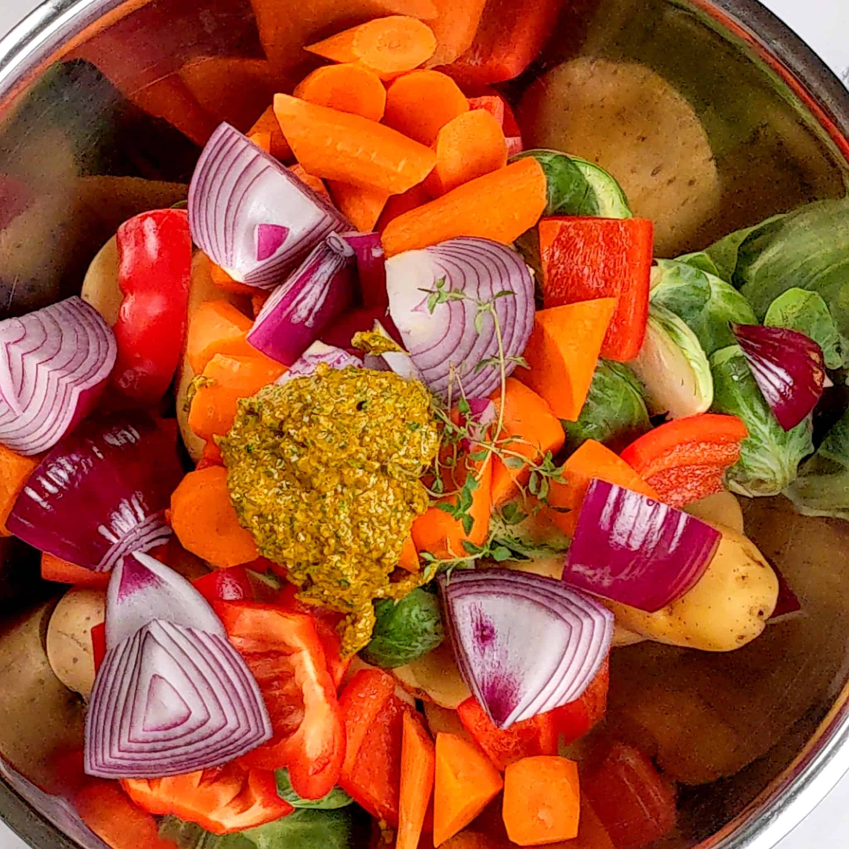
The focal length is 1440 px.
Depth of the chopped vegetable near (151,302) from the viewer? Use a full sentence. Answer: The chopped vegetable near (151,302) appears at a camera distance of 0.370 m.
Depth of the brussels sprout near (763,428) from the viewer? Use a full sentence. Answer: The brussels sprout near (763,428) appears at a camera distance of 0.379 m.
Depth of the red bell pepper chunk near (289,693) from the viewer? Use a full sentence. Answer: The red bell pepper chunk near (289,693) appears at a camera distance of 0.356 m.
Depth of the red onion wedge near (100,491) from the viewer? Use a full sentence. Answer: The red onion wedge near (100,491) appears at a camera distance of 0.366 m.
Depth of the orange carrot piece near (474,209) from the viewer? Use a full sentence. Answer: The orange carrot piece near (474,209) appears at a camera distance of 0.367 m.
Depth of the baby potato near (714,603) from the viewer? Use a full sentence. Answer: The baby potato near (714,603) appears at a camera distance of 0.368 m.
